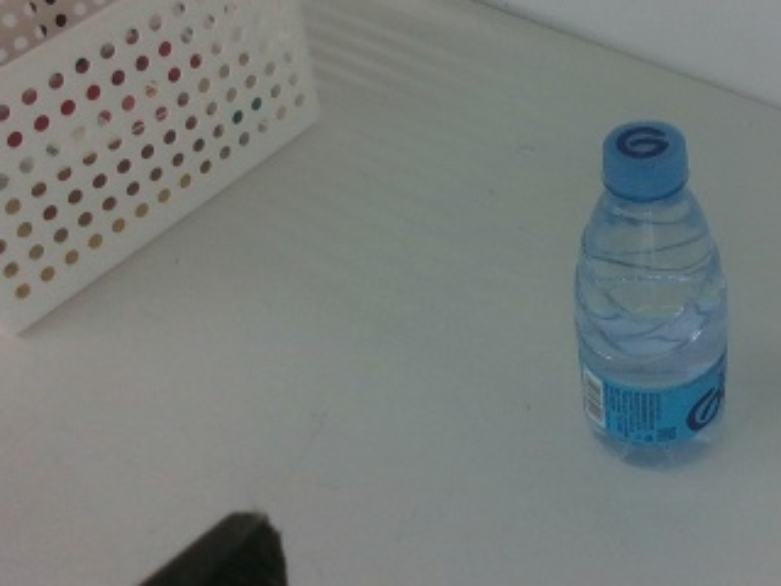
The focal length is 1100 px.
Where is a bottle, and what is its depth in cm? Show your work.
Location: (647, 306)
Edge pixels: (574, 291), (726, 291)
Size in pixels = 726 - 574 = 152 px
Real size ~ 6.2 cm
Depth = focal length * real size / size in pixels = 1100 * 6.2 / 152 = 44.9 cm
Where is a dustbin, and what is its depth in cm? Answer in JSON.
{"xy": [42, 111], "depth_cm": 53.3}
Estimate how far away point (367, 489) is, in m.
0.510
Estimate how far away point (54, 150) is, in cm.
55.3
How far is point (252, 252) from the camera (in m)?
0.634
